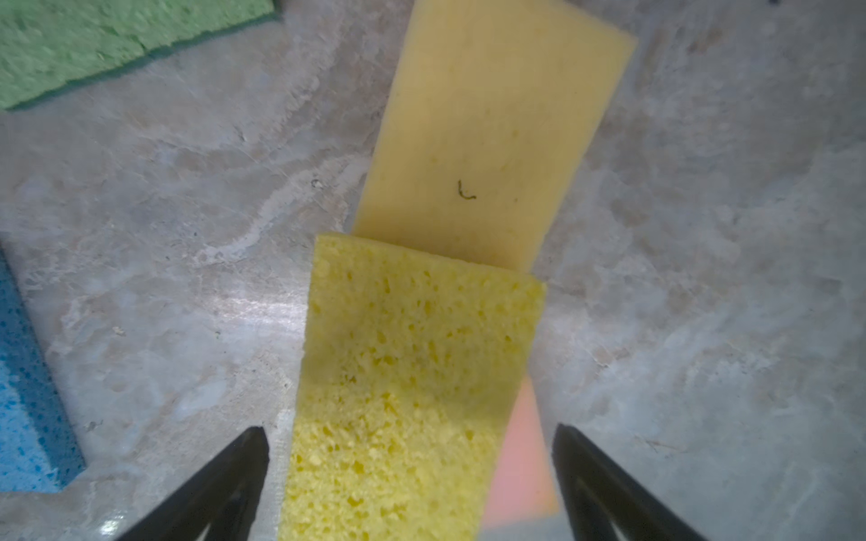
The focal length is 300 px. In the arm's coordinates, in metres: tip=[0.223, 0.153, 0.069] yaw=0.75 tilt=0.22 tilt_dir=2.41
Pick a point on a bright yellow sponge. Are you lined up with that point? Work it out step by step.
Bright yellow sponge: at (422, 323)
Spot straight below the gripper: (407, 412)
Gap right in the picture ≈ 0.005 m
Gap up in the picture ≈ 0.031 m
Picture right, in the arm's axes = (cos(yaw), sin(yaw)) = (cos(0.75), sin(0.75)) = (0.732, 0.682)
Picture up, in the arm's axes = (-sin(yaw), cos(yaw)) = (-0.682, 0.732)
Move = gap right × picture right + gap up × picture up = 0.005 × (0.732, 0.682) + 0.031 × (-0.682, 0.732) = (-0.017, 0.026) m
Goal = tip + move = (0.223, 0.153) + (-0.017, 0.026) = (0.206, 0.179) m
Distance to move = √((-0.017)² + 0.026²) = 0.031 m
Lined up (within 0.02 m)? 0.031 ≥ 0.02, so no
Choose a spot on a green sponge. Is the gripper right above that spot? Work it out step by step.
Green sponge: at (64, 40)
Spot straight below the gripper: (407, 412)
Gap right in the picture ≈ -0.113 m
Gap up in the picture ≈ 0.118 m
Picture right, in the arm's axes = (cos(yaw), sin(yaw)) = (cos(0.75), sin(0.75)) = (0.732, 0.682)
Picture up, in the arm's axes = (-sin(yaw), cos(yaw)) = (-0.682, 0.732)
Move = gap right × picture right + gap up × picture up = -0.113 × (0.732, 0.682) + 0.118 × (-0.682, 0.732) = (-0.163, 0.009) m
Goal = tip + move = (0.223, 0.153) + (-0.163, 0.009) = (0.060, 0.162) m
Distance to move = √((-0.163)² + 0.009²) = 0.163 m
Lined up (within 0.02 m)? 0.163 ≥ 0.02, so no
